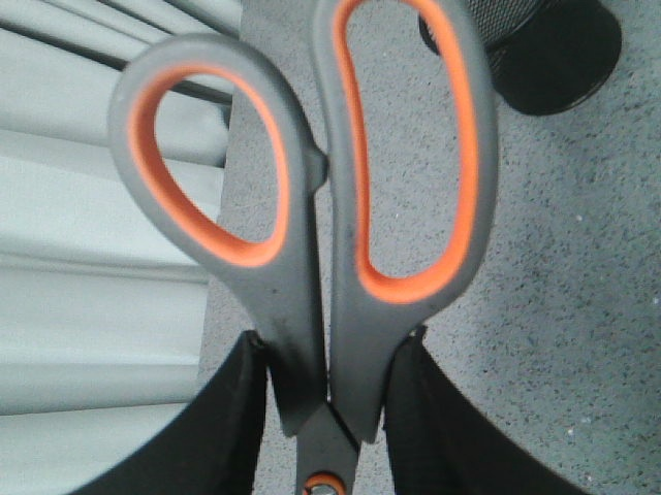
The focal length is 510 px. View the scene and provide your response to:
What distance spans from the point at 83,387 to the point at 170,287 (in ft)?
0.43

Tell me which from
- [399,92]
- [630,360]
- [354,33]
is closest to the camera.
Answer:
[630,360]

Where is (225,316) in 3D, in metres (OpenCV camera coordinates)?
(-0.115, 0.097, 0.557)

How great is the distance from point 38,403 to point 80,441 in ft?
0.18

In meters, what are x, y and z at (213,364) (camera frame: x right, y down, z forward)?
(-0.127, 0.148, 0.551)

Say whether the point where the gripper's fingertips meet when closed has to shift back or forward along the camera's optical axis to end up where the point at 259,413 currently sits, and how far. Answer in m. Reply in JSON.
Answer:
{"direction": "back", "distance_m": 0.025}

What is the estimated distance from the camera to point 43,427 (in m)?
0.46

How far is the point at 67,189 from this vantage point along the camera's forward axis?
49.8 centimetres

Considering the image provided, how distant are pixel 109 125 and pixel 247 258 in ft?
0.11

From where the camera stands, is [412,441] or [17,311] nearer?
[412,441]

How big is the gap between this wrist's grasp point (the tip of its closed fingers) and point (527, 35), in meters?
0.23

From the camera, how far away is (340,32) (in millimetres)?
86

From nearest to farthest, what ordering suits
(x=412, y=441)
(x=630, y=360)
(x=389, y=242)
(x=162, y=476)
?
(x=162, y=476) → (x=412, y=441) → (x=630, y=360) → (x=389, y=242)

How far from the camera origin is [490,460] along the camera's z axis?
69 mm

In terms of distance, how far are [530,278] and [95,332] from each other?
0.40 meters

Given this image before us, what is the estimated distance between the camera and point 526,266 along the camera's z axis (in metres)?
0.33

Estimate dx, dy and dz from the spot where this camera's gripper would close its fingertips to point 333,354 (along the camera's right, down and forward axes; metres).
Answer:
(0.001, -0.007, -0.013)

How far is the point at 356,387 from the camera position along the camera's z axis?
4.15 inches

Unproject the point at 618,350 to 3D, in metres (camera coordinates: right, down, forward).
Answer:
(0.157, 0.067, 0.281)

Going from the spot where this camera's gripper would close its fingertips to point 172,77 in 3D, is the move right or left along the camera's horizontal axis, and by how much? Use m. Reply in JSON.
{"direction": "left", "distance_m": 0.027}

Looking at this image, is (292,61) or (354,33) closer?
(354,33)

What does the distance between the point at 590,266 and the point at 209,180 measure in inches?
17.56

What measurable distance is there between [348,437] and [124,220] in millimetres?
485

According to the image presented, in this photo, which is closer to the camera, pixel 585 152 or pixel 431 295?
pixel 431 295

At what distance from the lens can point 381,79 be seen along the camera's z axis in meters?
0.47

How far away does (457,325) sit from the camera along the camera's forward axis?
1.166 ft

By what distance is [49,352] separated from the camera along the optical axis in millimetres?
467
